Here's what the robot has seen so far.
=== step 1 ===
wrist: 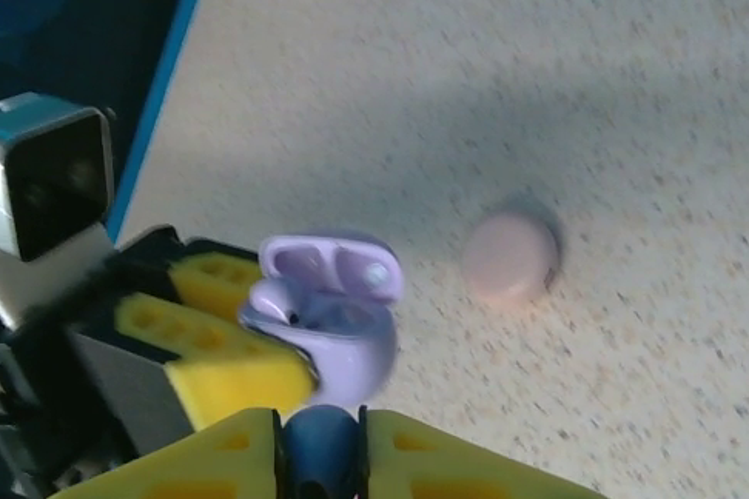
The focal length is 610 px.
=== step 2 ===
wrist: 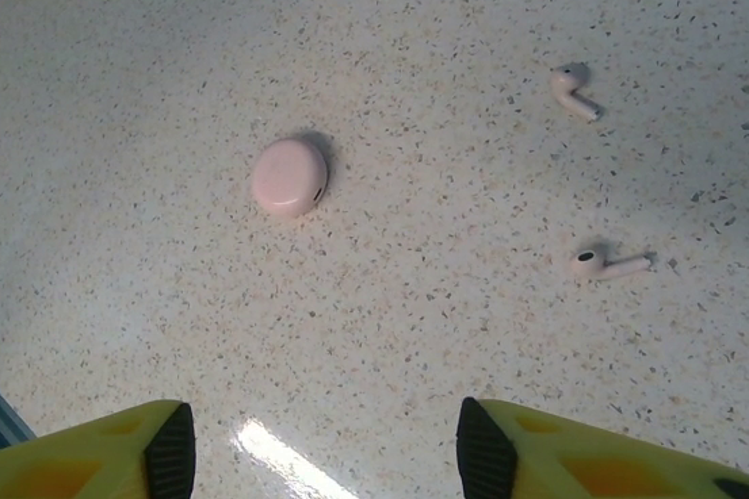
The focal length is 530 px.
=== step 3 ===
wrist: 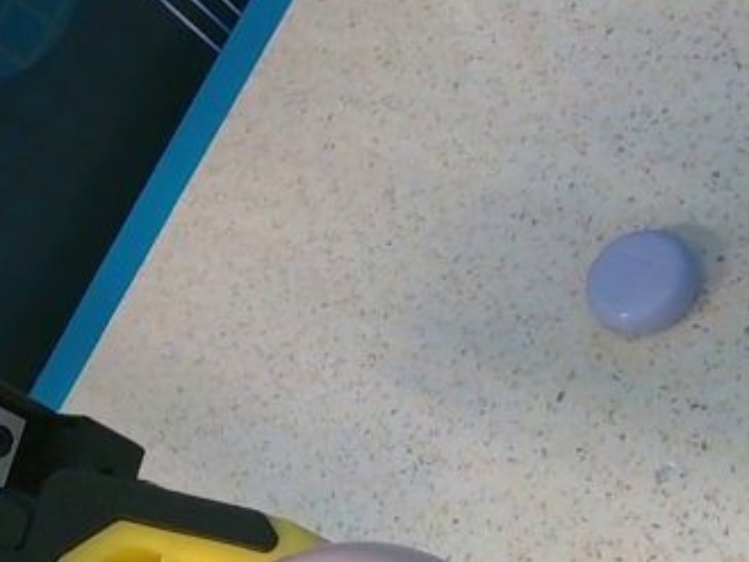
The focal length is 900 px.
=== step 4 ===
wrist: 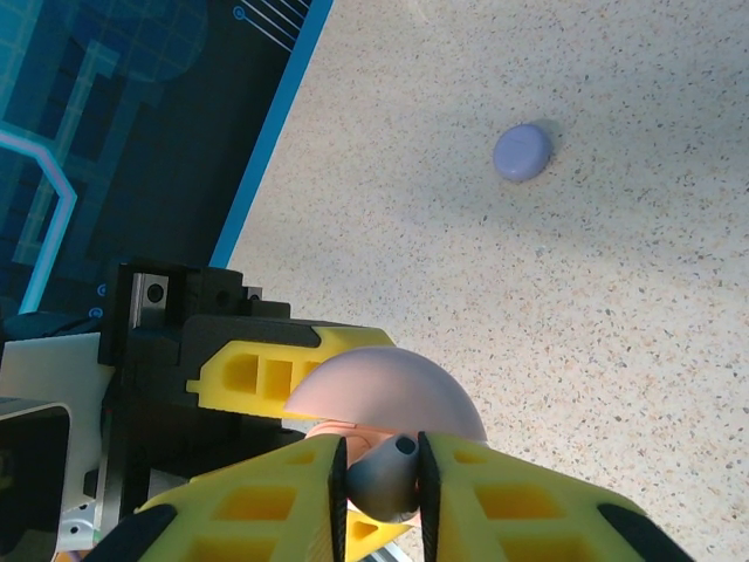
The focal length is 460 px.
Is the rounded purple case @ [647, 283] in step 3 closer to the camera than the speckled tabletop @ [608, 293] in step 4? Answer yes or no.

No.

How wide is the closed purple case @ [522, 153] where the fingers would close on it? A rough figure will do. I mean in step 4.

Approx. 5 centimetres.

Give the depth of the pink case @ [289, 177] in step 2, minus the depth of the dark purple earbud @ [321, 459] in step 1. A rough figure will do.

23 centimetres.

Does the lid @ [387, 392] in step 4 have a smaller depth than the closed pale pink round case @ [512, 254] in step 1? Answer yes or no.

Yes.

